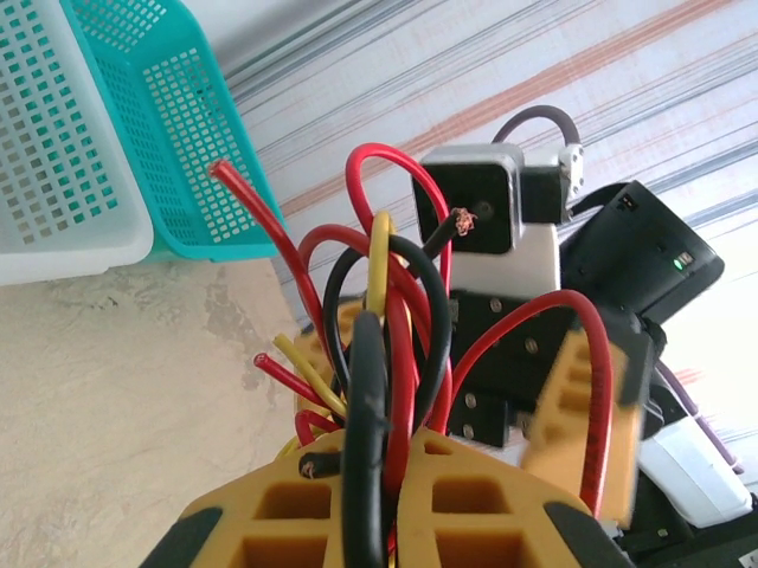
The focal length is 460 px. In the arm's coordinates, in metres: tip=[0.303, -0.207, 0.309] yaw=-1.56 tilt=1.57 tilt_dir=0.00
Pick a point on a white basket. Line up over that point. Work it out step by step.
White basket: pixel (75, 219)
Spot straight below the gripper: left of the picture
Offset right in the picture: about -0.072 m, ignoring height (the point only appears right of the landing spot because of the viewpoint)
Offset up in the picture: about 0.265 m
Picture right, in the arm's axes = (cos(yaw), sin(yaw)) = (cos(-1.56), sin(-1.56)) = (0.011, -1.000)
Picture up, in the arm's axes = (-sin(yaw), cos(yaw)) = (1.000, 0.011)
Move = offset right * picture right + offset up * picture up = -0.072 * (0.011, -1.000) + 0.265 * (1.000, 0.011) = (0.264, 0.075) m
New position = tip + move = (0.303, -0.207) + (0.264, 0.075) = (0.567, -0.132) m
Distance to move = sqrt(0.264^2 + 0.075^2) = 0.274 m
Lined up before the move (within 0.02 m)? 0.274 >= 0.02, so no
